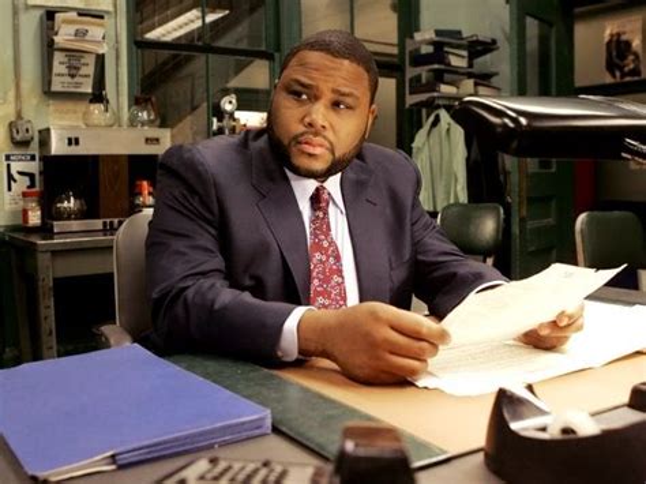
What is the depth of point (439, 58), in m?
4.287
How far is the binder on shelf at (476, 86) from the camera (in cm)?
433.6
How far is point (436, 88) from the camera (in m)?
4.258
